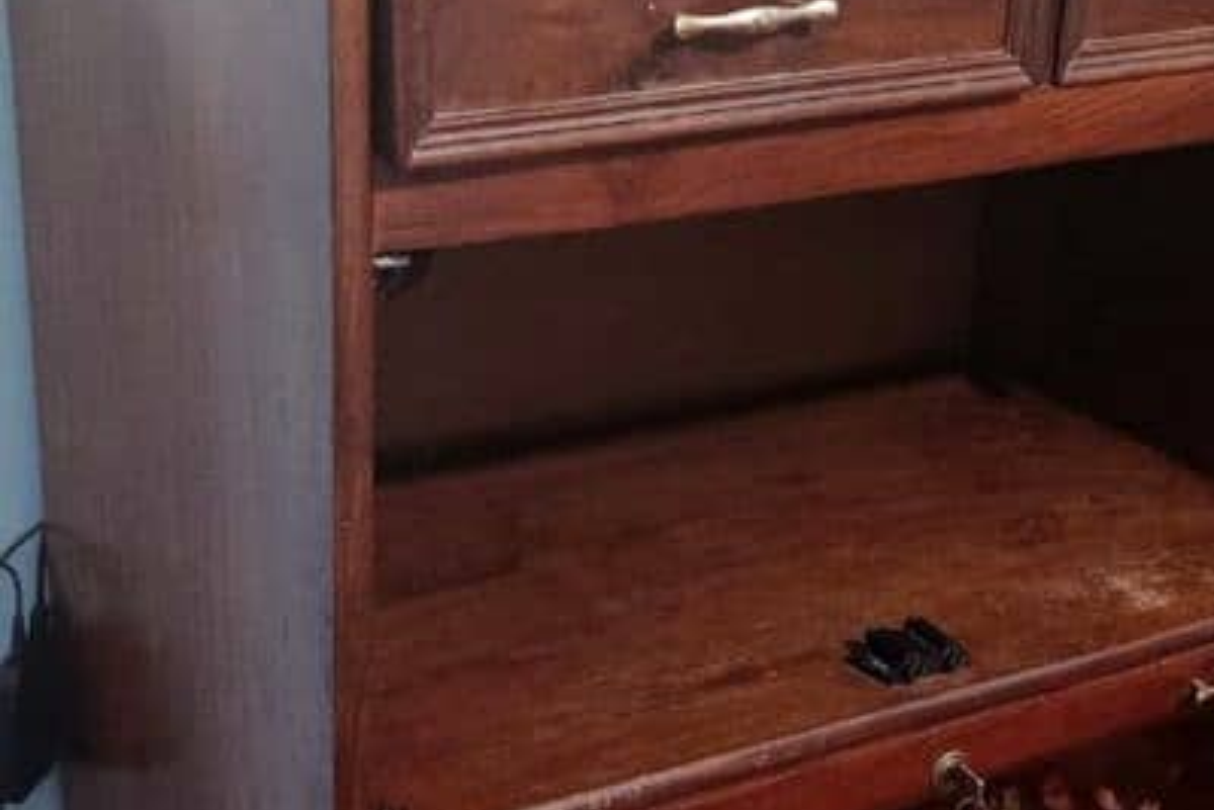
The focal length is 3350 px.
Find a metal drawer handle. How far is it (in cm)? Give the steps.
Location: (757, 19)
Endpoints: (672, 31), (839, 10)
Size in the image = sqrt((839 - 672)^2 + (31 - 10)^2) = 168 px
Actual size: about 9.1 cm
Distance = focal length * actual size / size in the image = 3350 * 9.1 / 168 = 181.5 cm
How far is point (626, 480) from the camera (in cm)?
231.3
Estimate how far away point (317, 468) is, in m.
1.79
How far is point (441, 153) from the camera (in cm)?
172.9
